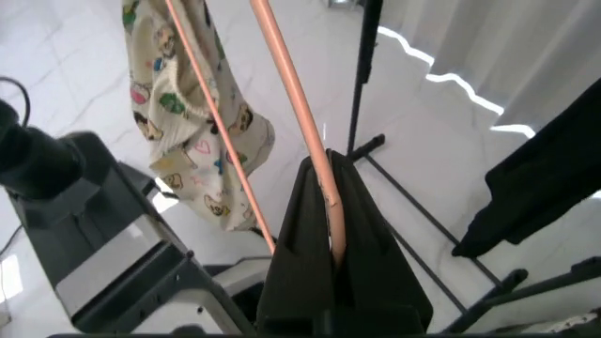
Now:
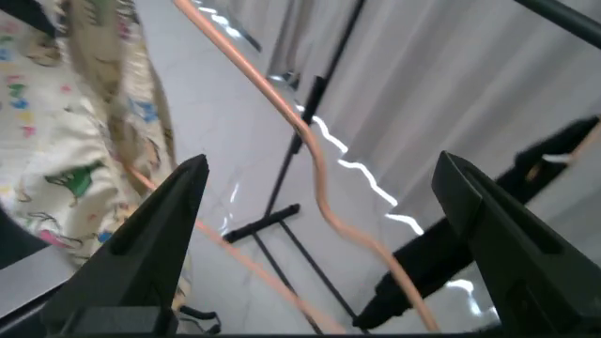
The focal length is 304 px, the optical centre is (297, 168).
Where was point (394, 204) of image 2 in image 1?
[500, 113]
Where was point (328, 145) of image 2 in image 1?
[411, 60]
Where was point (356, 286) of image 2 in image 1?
[457, 211]
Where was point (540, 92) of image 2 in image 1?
out of view
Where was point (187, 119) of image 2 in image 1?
[258, 71]
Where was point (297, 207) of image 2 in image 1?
[381, 137]
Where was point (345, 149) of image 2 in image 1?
[431, 62]
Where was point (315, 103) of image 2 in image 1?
[373, 21]
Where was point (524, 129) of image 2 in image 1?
out of view
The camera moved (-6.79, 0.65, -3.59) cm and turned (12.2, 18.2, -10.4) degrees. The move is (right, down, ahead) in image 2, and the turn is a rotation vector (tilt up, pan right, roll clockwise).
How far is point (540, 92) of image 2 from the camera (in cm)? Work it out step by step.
In image 1: out of view, so can't triangulate
Depth by eye ≈ 103.7 cm
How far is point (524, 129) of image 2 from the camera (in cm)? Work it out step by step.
In image 1: out of view, so can't triangulate
Depth by eye ≈ 110.5 cm
